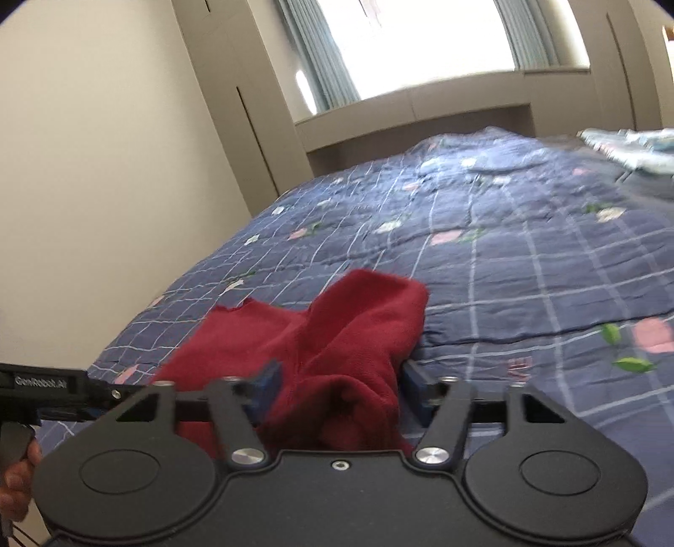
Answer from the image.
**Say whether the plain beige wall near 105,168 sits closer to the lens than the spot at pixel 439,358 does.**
No

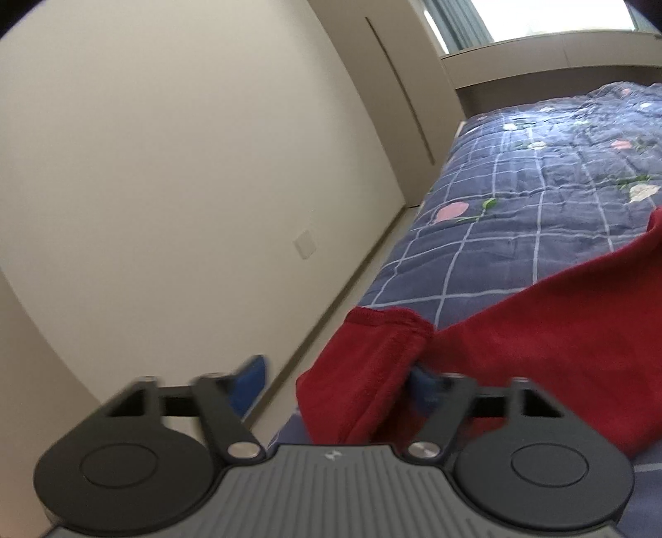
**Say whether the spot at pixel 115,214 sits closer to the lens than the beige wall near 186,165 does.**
Yes

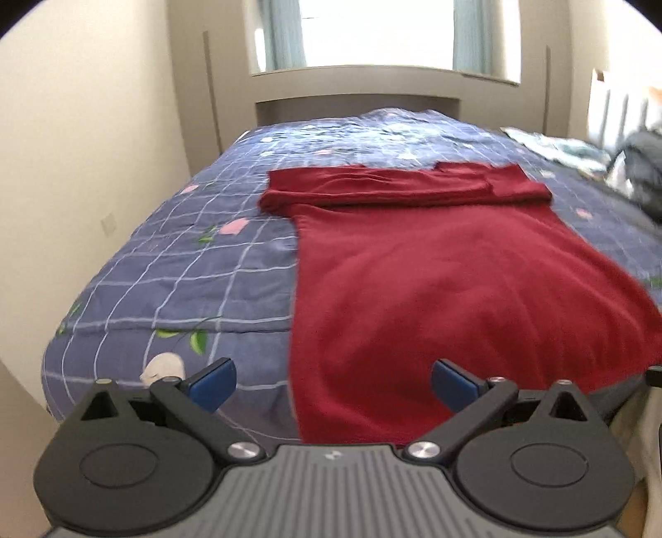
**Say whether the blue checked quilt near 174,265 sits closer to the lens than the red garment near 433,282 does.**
No

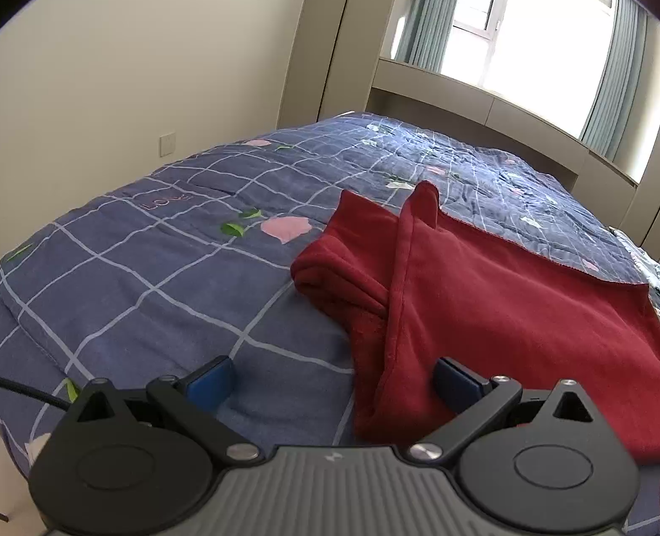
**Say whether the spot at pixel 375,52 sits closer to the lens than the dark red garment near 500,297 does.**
No

